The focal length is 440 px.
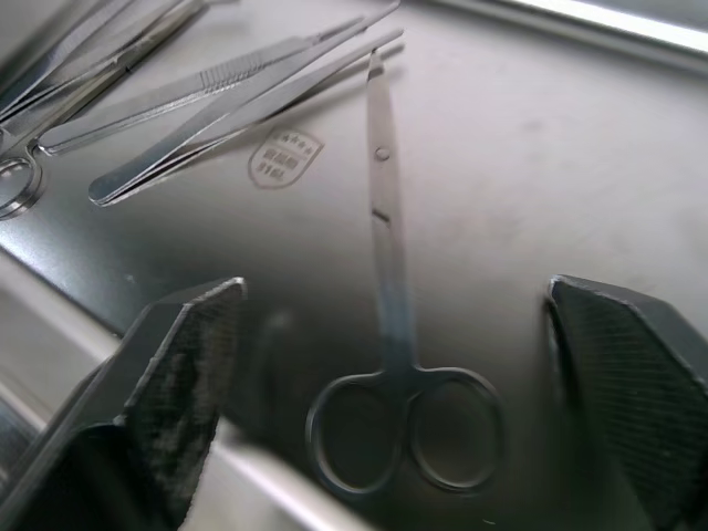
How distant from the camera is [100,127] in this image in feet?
0.51

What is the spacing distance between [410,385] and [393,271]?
2.9 cm

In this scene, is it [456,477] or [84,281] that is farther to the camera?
[84,281]

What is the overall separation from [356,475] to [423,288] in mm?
46

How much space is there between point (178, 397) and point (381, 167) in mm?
88

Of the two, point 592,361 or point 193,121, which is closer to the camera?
point 592,361

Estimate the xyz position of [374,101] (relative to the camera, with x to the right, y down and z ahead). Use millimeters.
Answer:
(7, -53, 141)

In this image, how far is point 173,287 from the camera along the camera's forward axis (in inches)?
4.68

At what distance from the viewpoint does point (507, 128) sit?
12.7 cm

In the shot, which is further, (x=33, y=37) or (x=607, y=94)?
(x=33, y=37)

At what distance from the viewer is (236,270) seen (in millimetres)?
119

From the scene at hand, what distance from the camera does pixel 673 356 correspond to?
0.06 m

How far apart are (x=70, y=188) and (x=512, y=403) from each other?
5.89 inches

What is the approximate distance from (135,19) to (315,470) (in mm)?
192

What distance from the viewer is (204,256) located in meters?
0.12

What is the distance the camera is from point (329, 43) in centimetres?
15.3

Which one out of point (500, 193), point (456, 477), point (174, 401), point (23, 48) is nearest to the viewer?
point (174, 401)

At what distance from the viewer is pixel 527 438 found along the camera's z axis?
91 millimetres

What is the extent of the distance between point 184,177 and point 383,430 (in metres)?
0.10

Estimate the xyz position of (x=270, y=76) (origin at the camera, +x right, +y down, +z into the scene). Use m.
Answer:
(-0.029, -0.065, 0.151)

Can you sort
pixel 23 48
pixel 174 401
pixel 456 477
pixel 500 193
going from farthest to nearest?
pixel 23 48, pixel 500 193, pixel 456 477, pixel 174 401

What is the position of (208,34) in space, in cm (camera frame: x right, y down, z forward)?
(-5.7, -9.1, 17.0)

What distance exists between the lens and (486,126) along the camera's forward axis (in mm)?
128
